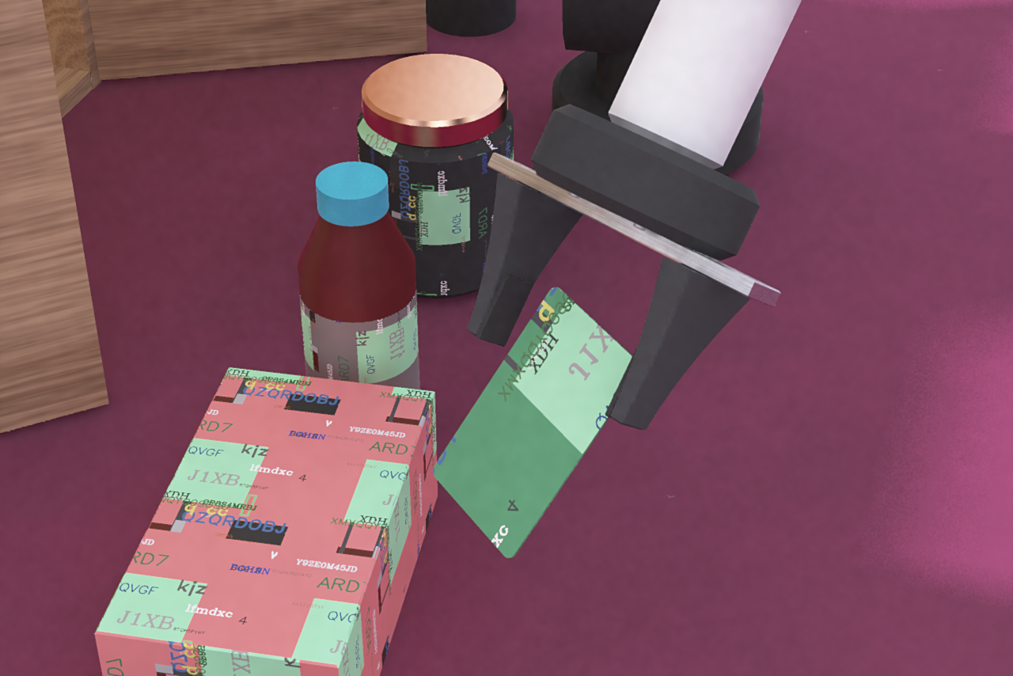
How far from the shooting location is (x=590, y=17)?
962 mm

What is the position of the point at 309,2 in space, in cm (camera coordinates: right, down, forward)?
(-11.9, -20.2, 109.3)

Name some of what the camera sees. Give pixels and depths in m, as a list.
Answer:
- jar [438, 161]: 0.865 m
- card [533, 421]: 0.651 m

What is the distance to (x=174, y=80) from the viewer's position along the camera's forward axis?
110.3 cm

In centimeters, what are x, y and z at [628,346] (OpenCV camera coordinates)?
(6.0, 0.4, 88.8)

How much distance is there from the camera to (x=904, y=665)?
72.0cm

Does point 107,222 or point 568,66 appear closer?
point 107,222

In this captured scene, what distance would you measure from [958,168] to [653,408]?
465mm

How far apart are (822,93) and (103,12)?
43.2 centimetres

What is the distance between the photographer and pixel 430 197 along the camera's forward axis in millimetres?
877

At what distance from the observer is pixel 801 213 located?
985mm

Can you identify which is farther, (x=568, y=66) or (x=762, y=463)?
(x=568, y=66)

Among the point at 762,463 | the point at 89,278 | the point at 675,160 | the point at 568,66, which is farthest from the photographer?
the point at 568,66

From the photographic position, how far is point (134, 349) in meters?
0.89

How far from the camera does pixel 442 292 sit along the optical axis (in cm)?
91.1

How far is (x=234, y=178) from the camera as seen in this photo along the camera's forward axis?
1.01 metres

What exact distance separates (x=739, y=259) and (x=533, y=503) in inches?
13.45

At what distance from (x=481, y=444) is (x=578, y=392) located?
0.153 feet
